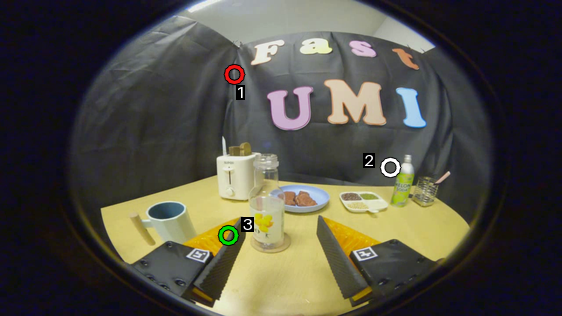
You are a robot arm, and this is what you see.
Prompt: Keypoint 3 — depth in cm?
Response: 10.0

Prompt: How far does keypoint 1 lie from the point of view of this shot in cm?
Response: 99.4

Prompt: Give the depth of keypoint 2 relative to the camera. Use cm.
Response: 65.3

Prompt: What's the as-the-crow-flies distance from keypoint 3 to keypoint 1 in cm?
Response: 138.6

